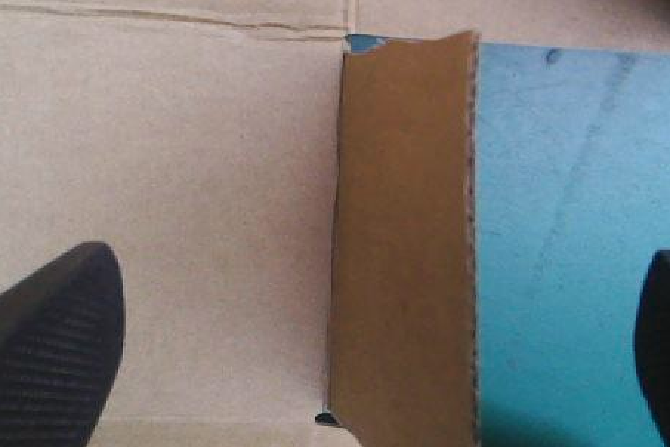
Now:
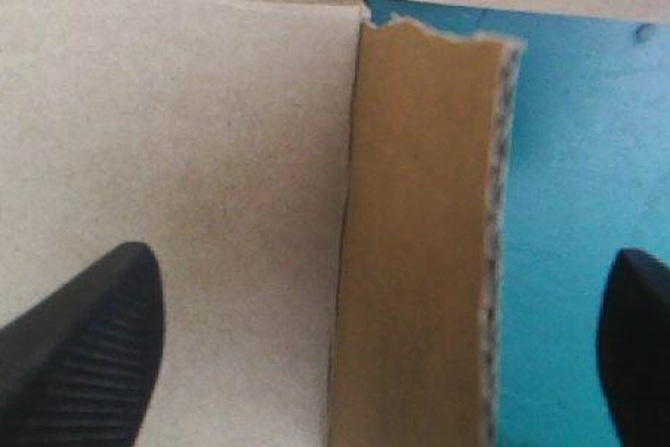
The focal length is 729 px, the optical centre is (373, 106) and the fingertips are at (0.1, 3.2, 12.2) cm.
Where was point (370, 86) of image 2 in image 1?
[354, 98]
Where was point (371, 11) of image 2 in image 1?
[351, 45]
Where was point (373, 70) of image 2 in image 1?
[356, 85]
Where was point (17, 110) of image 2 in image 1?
[68, 133]
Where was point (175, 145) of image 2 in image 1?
[198, 156]
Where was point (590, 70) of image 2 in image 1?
[516, 86]
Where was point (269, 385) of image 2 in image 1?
[279, 349]
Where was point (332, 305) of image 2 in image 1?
[328, 279]
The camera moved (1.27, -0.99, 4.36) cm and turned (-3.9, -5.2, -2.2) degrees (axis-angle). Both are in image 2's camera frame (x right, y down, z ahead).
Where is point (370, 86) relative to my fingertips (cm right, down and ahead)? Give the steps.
In image 1: (354, 98)
Lens distortion: small
With the camera's turn undone = (354, 98) rotated by (3.9, 5.2, 2.2) degrees = (422, 49)
Parallax in x = 422 - 370 = 52 px
Pixels from centre = 422 - 373 = 49 px
Depth = (focal length × move right - pixels from centre × move ahead) / parallax = (729 × 1.27 - 49 × 4.36) / 52 = (925.83 - 213.64) / 52 = 712.19 / 52 = 13.7 cm
Right of the camera = (x - centre x) × depth / focal length = (370 - 373) × 13.7 / 729 = -0.1 cm
Down from the camera = (y - centre y) × depth / focal length = (86 - 106) × 13.7 / 729 = -0.4 cm
Offset = (right, down, depth) - fingertips = (-0.1, -0.4, 13.7) - (0.1, 3.2, 12.2) = (-0.2, -3.6, 1.5) cm
Would the fingertips close on that exact spot? no
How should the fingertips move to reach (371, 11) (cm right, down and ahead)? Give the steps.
In image 1: (351, 45)
Lens distortion: small
With the camera's turn undone = (351, 45) rotated by (3.9, 5.2, 2.2) degrees = (421, -5)
Parallax in x = 421 - 371 = 50 px
Pixels from centre = 421 - 373 = 48 px
Depth = (focal length × move right - pixels from centre × move ahead) / parallax = (729 × 1.27 - 48 × 4.36) / 50 = (925.83 - 209.28) / 50 = 716.55 / 50 = 14.3 cm
Right of the camera = (x - centre x) × depth / focal length = (371 - 373) × 14.3 / 729 = 0.0 cm
Down from the camera = (y - centre y) × depth / focal length = (11 - 106) × 14.3 / 729 = -1.9 cm
Offset = (right, down, depth) - fingertips = (0.0, -1.9, 14.3) - (0.1, 3.2, 12.2) = (-0.1, -5.1, 2.1) cm
Would the fingertips close on that exact spot? no
